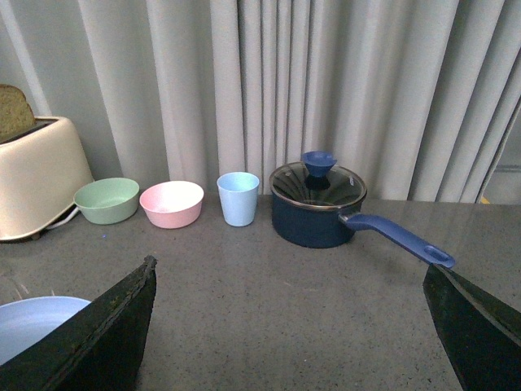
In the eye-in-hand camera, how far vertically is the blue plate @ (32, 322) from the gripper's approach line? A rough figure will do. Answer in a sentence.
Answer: In the eye-in-hand camera, the up/down gap between the gripper's aim and the blue plate is 10 inches down.
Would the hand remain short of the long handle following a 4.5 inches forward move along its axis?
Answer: yes
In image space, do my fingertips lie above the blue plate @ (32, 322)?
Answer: Yes.
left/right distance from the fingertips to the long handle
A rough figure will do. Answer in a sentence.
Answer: With respect to the gripper tips, the lateral displacement of the long handle is 7 inches right.
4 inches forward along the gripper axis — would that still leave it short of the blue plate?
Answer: yes
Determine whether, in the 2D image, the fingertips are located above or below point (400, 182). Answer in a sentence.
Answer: The fingertips appear below point (400, 182) in the 2D image.
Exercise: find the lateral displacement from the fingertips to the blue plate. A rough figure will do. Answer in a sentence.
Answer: Relative to the jaws, the side-to-side position of the blue plate is 11 inches left.
